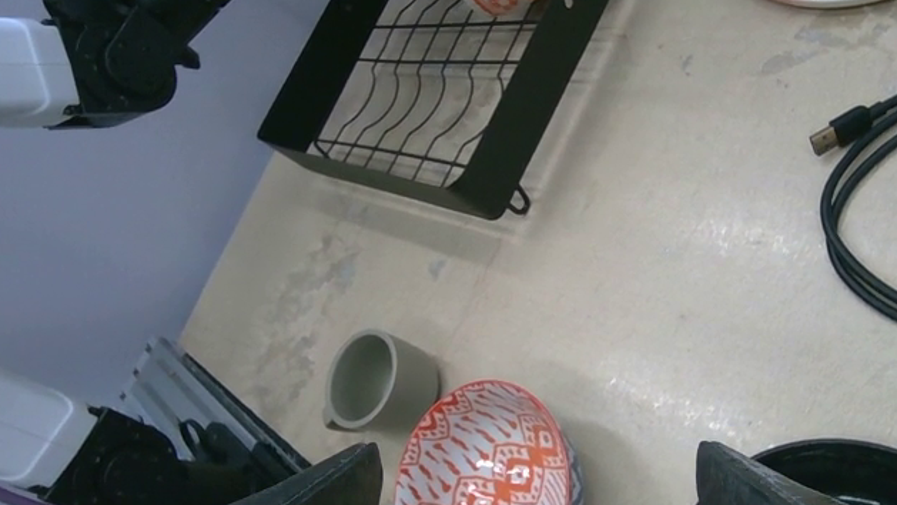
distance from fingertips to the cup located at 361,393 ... 12.4 inches
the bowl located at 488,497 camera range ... 14.5 inches
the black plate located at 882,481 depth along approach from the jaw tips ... 2.2 inches
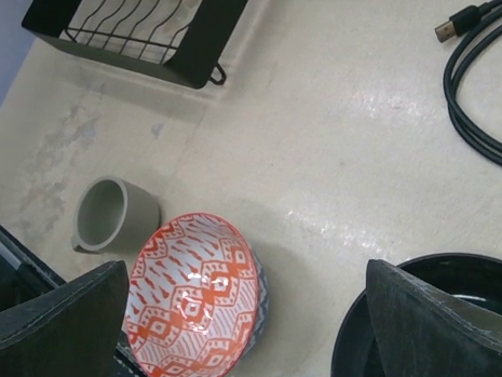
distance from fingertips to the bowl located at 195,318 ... 9.5 inches
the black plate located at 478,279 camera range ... 10.6 inches
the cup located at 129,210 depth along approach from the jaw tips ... 6.8 inches
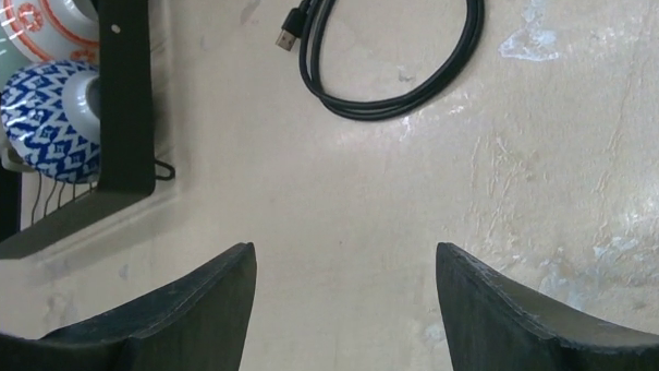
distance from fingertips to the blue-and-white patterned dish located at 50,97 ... 13.4 inches
